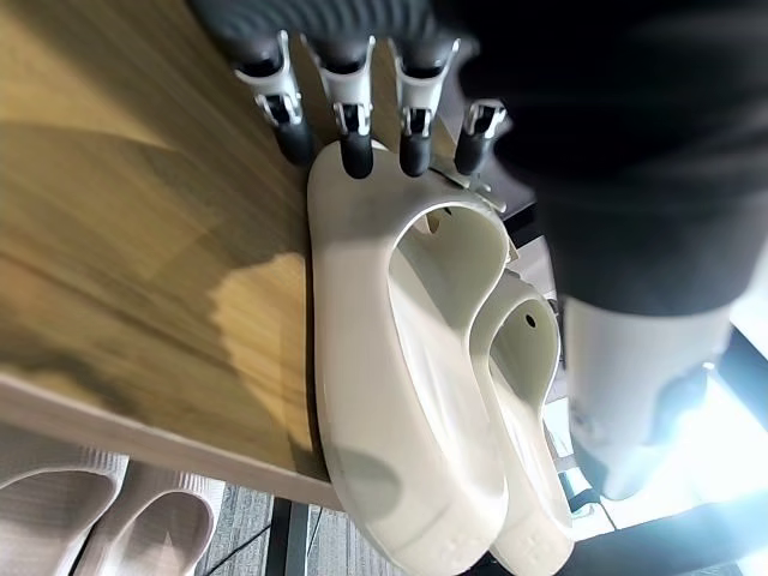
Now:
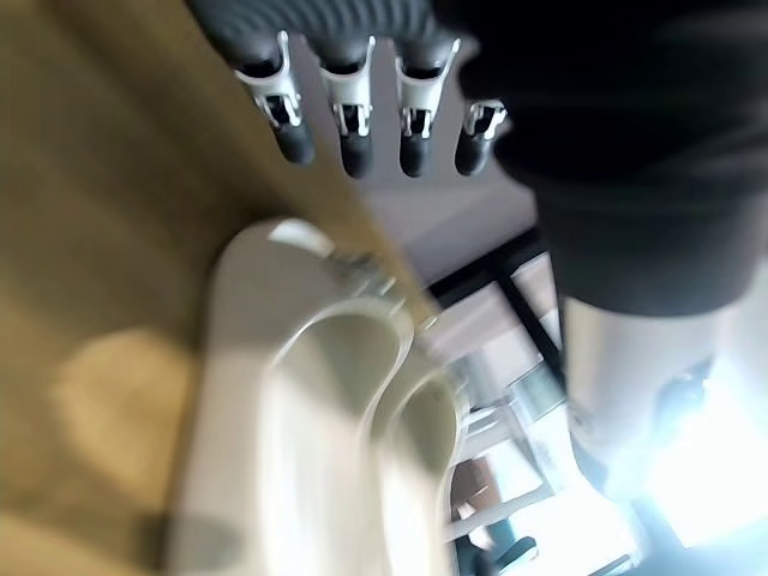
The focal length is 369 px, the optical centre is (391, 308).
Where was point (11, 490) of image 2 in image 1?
[191, 335]
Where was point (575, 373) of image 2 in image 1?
on the gripper
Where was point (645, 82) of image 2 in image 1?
on the gripper
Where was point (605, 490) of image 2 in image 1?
on the gripper
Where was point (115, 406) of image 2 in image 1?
[259, 284]
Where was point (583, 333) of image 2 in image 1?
on the gripper
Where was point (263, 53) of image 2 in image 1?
on the gripper
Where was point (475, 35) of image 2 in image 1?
on the gripper
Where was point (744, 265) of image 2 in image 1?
on the gripper
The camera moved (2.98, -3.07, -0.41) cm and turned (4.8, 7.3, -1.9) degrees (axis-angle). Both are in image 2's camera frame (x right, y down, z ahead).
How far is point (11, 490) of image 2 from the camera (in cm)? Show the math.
Match in image 1: (191, 335)
Lens distortion: small
Corrected for the turn = (191, 335) rotated by (-4.8, -7.3, 1.9) degrees = (122, 362)
Disparity in y = 362 - 490 = -128 px
Pixels from centre = 362 - 308 = 54 px
Depth = (focal length · move down - pixels from centre · move ahead) / disparity = (369 · (-3.07) - 54 · (-0.41)) / (-128) = (-1132.83 - (-22.14)) / (-128) = -1110.69 / (-128) = 8.7 cm
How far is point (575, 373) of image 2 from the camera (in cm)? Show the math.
Match in image 1: it moves with the camera, so can't triangulate
Depth ≈ 9.0 cm
